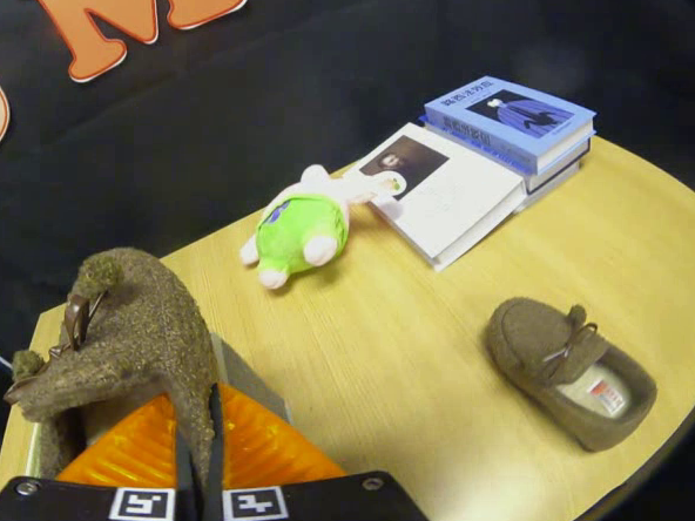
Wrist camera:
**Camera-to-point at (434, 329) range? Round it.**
42 centimetres

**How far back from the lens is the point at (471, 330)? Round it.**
41 centimetres

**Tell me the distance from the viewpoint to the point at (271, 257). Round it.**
50 centimetres

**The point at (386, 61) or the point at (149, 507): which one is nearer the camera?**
the point at (149, 507)

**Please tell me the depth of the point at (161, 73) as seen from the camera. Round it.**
55 centimetres

